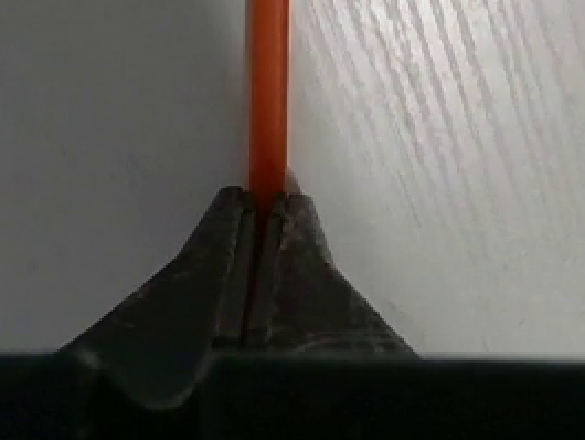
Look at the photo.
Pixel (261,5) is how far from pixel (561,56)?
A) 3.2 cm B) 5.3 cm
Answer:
B) 5.3 cm
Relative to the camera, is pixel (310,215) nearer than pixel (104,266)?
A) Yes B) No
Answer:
A) Yes
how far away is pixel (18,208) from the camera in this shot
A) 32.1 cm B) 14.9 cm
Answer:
B) 14.9 cm
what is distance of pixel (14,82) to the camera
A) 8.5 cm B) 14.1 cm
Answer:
B) 14.1 cm
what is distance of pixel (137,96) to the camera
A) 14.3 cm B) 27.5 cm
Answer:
A) 14.3 cm
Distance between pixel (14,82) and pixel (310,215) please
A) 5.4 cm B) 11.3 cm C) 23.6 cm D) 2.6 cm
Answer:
A) 5.4 cm
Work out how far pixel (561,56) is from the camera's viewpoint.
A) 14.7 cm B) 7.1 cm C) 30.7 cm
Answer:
A) 14.7 cm
